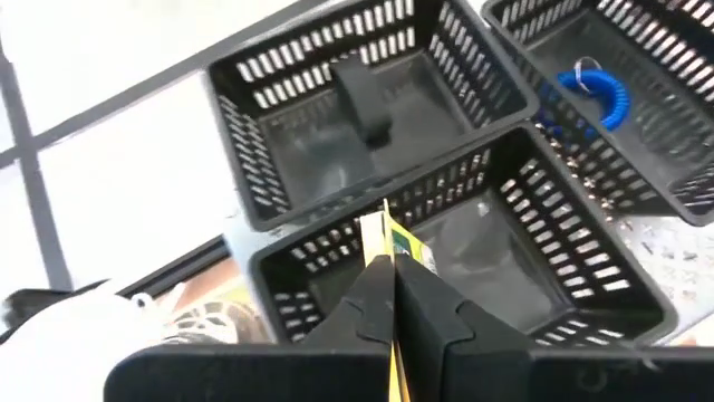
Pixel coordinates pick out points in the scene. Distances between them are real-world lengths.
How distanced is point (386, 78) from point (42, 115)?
5.848ft

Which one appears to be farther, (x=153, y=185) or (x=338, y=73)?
(x=153, y=185)

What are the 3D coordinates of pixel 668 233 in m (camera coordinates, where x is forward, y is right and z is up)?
(0.205, 0.177, -0.017)

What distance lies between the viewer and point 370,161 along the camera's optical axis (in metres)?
0.238

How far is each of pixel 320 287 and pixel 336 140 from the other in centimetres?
9.8

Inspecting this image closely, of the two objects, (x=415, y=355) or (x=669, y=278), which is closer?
(x=415, y=355)

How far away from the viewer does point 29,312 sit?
0.335 meters

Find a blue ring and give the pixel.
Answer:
(594,87)

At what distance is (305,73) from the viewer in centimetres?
23.6

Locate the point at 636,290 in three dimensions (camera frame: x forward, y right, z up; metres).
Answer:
(0.160, 0.124, -0.038)

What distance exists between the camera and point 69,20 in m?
1.570

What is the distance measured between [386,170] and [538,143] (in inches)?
3.60

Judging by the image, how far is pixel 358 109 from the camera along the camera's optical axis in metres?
0.225

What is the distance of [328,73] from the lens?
0.242 metres

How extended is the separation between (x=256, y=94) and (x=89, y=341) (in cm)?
16.4

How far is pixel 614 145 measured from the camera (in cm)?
17.6

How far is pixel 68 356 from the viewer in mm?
177

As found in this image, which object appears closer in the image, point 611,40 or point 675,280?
point 675,280
